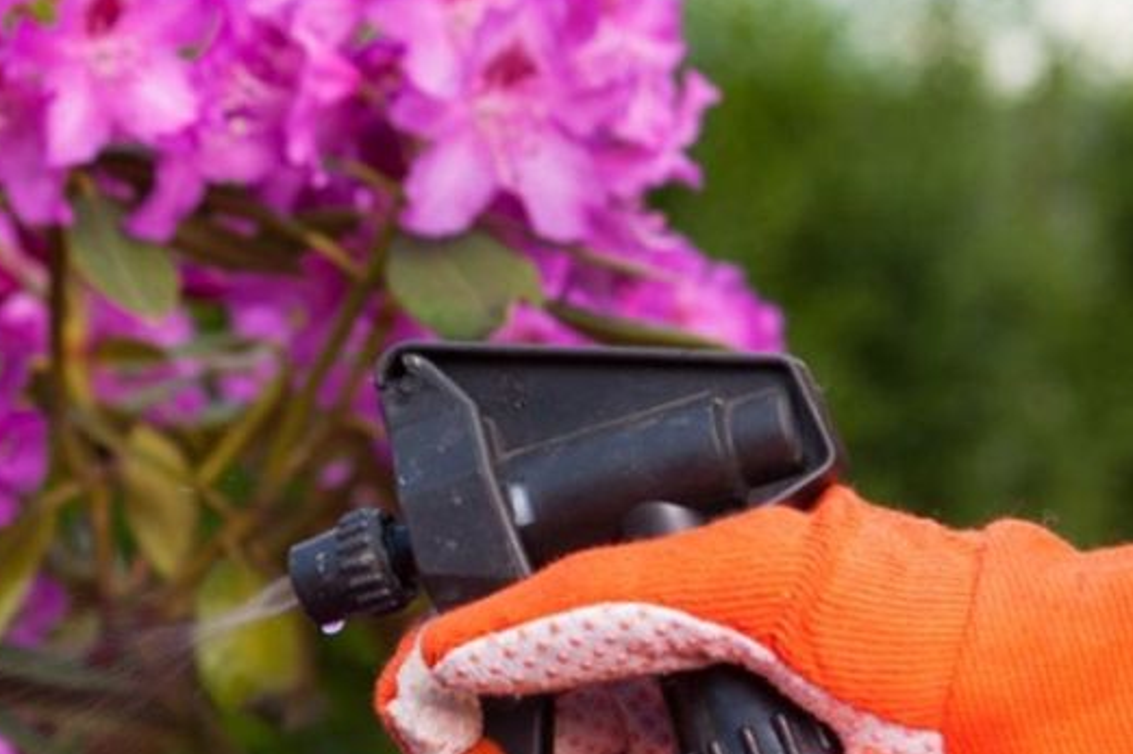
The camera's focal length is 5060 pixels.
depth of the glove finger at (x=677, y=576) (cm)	91.9
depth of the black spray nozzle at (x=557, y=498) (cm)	95.6
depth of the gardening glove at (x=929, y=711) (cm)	93.4
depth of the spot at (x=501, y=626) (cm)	93.0
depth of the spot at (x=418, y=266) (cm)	118.7
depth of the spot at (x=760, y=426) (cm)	94.6
